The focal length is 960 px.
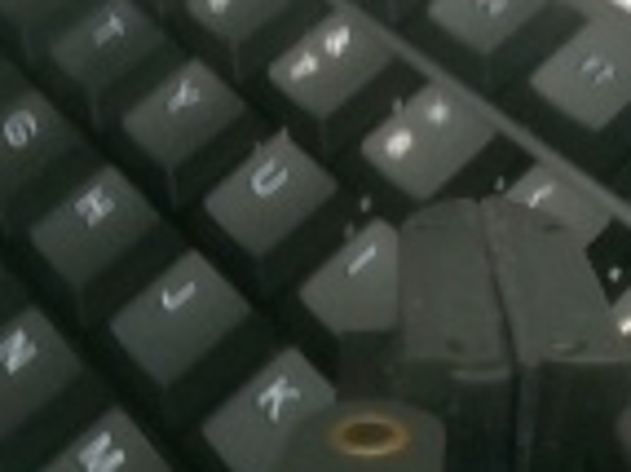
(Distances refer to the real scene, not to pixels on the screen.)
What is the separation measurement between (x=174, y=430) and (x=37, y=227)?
0.03m

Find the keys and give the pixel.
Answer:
(178, 108)

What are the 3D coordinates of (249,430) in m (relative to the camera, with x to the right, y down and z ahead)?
(-0.007, 0.021, 0.107)

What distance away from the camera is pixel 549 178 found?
4.47 inches

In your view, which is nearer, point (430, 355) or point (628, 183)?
point (430, 355)

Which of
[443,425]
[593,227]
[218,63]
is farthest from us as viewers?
[218,63]

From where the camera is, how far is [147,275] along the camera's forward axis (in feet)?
0.40

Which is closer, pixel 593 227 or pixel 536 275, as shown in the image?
pixel 536 275

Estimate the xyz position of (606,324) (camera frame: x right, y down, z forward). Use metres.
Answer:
(0.024, 0.007, 0.077)

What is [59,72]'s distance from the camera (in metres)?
0.14

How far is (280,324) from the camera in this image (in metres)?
0.12

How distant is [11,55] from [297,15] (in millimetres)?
44

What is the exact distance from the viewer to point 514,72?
0.12m

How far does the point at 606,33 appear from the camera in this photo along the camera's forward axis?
121 mm

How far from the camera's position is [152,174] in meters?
0.13

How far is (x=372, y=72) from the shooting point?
126 mm

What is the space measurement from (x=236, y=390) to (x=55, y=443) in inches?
0.85

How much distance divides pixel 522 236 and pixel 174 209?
0.05 m
